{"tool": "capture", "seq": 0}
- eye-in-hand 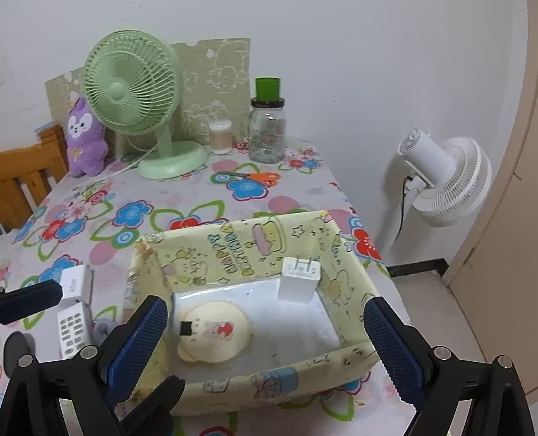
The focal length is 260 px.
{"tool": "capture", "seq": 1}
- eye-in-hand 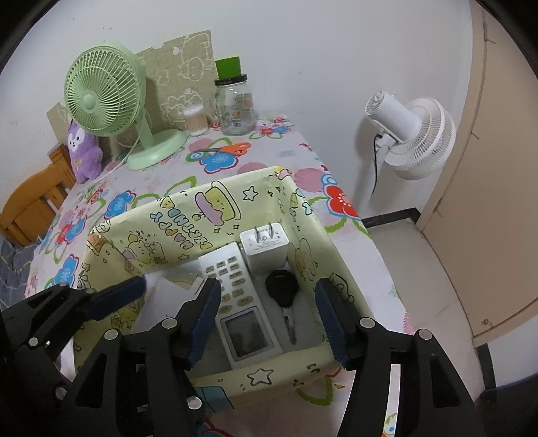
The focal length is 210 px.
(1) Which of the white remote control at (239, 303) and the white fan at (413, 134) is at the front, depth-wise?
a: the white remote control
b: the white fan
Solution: a
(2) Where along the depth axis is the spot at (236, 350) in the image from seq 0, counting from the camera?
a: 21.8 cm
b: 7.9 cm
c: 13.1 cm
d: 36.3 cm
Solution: a
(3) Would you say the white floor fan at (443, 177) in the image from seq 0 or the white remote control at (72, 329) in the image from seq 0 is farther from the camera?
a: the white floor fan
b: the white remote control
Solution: a
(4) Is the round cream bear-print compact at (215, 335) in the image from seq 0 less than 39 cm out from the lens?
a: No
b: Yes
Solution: b
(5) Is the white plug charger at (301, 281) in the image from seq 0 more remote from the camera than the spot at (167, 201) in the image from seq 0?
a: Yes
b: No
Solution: b
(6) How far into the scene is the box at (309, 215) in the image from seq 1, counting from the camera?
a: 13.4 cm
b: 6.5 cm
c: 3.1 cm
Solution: a
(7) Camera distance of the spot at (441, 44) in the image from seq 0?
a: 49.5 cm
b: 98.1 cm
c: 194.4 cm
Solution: a
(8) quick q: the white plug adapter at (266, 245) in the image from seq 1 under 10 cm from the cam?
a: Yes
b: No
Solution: b
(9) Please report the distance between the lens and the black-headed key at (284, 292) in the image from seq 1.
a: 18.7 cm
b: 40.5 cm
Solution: a
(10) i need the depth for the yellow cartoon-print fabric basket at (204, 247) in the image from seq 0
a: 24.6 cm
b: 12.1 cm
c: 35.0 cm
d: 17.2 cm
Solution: a
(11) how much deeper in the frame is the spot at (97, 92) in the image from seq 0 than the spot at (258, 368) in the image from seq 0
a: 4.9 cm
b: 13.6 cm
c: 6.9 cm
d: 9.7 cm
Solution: b
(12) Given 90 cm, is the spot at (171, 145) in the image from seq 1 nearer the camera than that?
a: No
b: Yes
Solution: b
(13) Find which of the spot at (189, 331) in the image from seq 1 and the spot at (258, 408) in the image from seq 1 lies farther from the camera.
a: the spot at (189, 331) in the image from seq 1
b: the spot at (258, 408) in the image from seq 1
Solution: b
